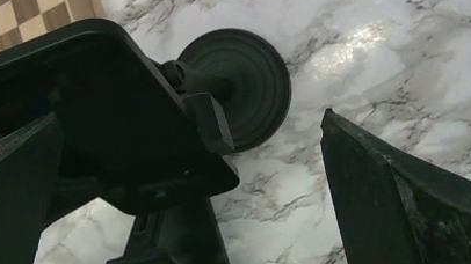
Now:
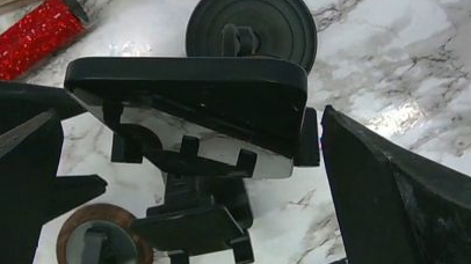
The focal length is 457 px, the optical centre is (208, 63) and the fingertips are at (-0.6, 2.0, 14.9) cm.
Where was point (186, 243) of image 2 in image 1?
out of view
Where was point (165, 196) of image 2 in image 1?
[125, 249]
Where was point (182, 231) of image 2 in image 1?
out of view
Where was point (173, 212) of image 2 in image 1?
[122, 261]
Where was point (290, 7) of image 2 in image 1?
[258, 52]
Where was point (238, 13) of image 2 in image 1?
[210, 64]
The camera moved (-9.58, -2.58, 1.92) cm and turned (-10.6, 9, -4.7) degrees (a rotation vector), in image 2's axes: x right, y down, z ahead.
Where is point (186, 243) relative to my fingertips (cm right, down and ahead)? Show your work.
In image 1: out of view, so can't triangulate
Estimated depth ≈ 34.1 cm
Right of the camera = (x − centre x) × depth / focal length = (186 − 208) × 34.1 / 457 = -1.6 cm
Down from the camera = (y − centre y) × depth / focal length = (243 − 63) × 34.1 / 457 = 13.4 cm
Offset = (right, down, depth) − fingertips = (-1.6, 13.4, 34.1) − (-0.6, 2.0, 14.9) = (-1.0, 11.4, 19.2) cm
Between the fingers? no
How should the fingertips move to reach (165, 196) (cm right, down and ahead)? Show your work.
In image 1: (125, 249)
Lens distortion: small
With the camera's turn undone = (125, 249) rotated by (10.6, -9, 4.7) degrees = (43, 152)
Shift in x = 43 − 165 = -122 px
Pixels from centre = 43 − 208 = -165 px
Depth = (focal length × move right − pixels from centre × move ahead) / shift = (457 × (-9.58) − (-165) × 1.92) / (-122) = (-4378.06 − (-316.8)) / (-122) = -4061.26 / (-122) = 33.3 cm
Right of the camera = (x − centre x) × depth / focal length = (165 − 208) × 33.3 / 457 = -3.1 cm
Down from the camera = (y − centre y) × depth / focal length = (196 − 63) × 33.3 / 457 = 9.7 cm
Offset = (right, down, depth) − fingertips = (-3.1, 9.7, 33.3) − (-0.6, 2.0, 14.9) = (-2.5, 7.7, 18.4) cm
Between the fingers? no
